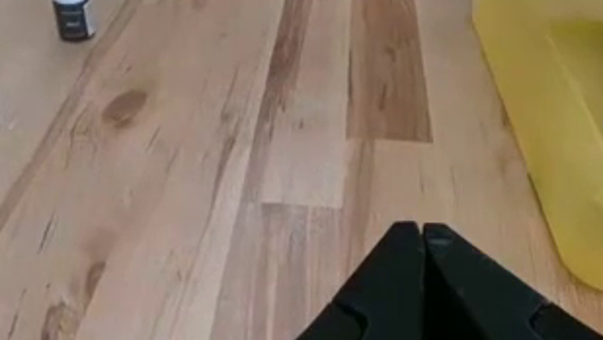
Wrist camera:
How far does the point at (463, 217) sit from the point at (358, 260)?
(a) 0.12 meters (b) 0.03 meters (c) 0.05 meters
c
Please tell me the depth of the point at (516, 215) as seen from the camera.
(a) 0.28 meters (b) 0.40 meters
a
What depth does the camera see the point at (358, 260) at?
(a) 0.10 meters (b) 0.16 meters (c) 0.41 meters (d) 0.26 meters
d
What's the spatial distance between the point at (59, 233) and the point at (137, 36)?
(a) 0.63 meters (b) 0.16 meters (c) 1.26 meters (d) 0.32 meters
b
